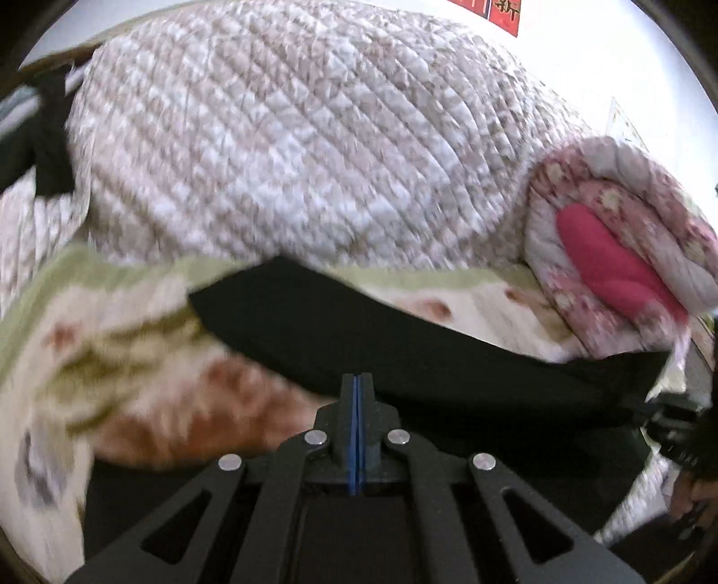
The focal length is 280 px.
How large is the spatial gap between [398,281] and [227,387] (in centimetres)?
28.0

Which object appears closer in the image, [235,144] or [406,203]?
[235,144]

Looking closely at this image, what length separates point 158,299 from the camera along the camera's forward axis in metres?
0.253

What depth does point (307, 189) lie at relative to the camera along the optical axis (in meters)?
0.374

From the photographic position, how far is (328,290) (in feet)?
1.119

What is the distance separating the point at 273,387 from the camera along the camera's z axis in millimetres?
237

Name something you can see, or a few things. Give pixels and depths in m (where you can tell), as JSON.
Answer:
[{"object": "rolled pink floral quilt", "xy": [628, 252]}, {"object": "black pants", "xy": [404, 342]}, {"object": "large quilted white-and-beige blanket", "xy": [278, 135], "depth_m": 0.336}, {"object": "floral sheet", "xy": [112, 360]}]

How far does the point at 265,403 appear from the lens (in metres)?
0.220

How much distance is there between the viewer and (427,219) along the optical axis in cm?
44.0

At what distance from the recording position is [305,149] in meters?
0.355

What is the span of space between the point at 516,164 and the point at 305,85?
1.300 feet

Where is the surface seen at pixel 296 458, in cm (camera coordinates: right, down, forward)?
(-1.6, 4.1, 6.7)

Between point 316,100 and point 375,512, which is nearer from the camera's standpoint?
point 375,512

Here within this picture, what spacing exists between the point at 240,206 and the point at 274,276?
0.119 metres

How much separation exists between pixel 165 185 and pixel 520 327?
0.558 metres

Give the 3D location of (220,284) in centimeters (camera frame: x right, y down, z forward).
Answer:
(-17.1, -3.1, 32.1)

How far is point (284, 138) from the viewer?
34.0 centimetres

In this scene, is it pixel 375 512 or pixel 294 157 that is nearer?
pixel 375 512
